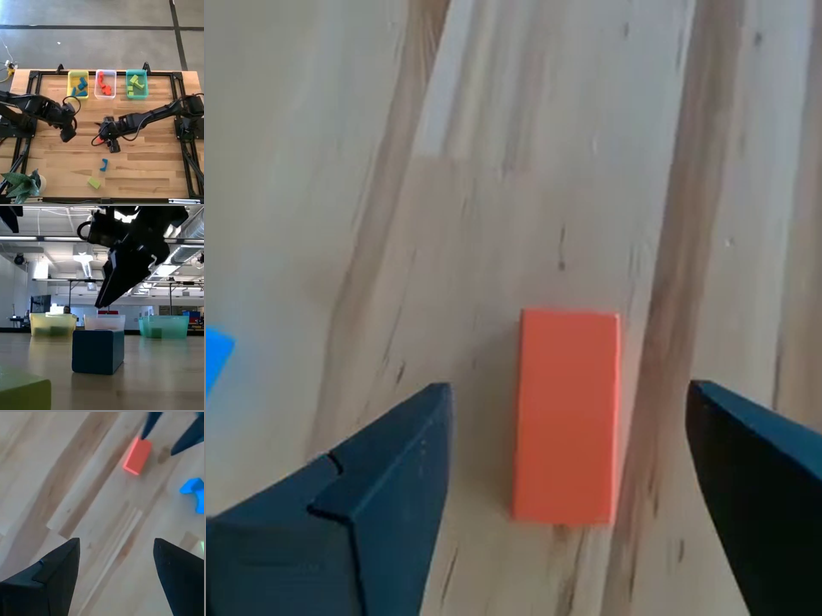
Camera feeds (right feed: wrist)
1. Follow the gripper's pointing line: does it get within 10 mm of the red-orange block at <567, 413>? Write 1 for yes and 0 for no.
0
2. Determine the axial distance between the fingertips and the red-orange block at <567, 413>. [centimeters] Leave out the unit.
4.2
